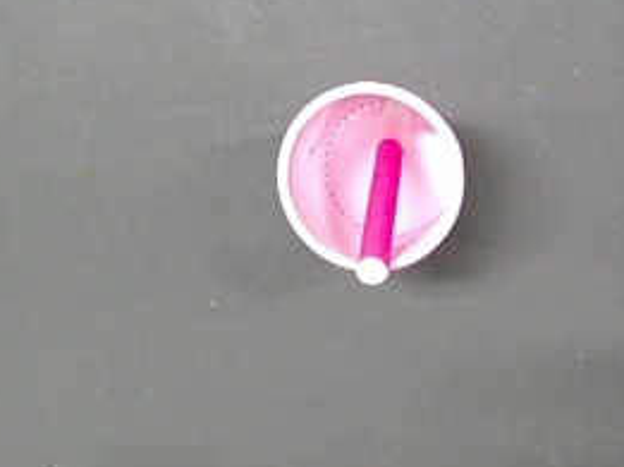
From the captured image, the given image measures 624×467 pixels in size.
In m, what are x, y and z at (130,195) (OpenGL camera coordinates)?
(-0.105, 0.021, -0.585)

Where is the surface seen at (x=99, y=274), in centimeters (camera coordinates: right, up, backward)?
(-12.6, -2.7, -59.5)

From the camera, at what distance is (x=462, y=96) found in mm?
539

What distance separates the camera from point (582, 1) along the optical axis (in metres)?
0.520

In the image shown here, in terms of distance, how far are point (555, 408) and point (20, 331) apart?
0.334 m

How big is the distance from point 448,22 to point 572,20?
0.070 m

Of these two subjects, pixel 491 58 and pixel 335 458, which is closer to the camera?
pixel 491 58

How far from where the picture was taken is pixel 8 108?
1.946 feet

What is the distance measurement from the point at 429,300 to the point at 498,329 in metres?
0.045

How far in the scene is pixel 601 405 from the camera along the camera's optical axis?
0.543m

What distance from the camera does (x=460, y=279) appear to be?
55.2 centimetres

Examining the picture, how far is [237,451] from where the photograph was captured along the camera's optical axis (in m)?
0.592

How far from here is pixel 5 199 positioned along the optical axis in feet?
1.970

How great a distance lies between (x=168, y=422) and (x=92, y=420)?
49mm

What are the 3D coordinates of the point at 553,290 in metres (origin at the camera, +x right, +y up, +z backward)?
(0.144, -0.033, -0.541)

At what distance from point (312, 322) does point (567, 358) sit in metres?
0.157

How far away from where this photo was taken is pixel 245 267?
577mm

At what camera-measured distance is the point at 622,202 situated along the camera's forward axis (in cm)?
52.8

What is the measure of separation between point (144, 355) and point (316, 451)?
0.398 ft

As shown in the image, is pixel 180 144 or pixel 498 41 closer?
pixel 498 41
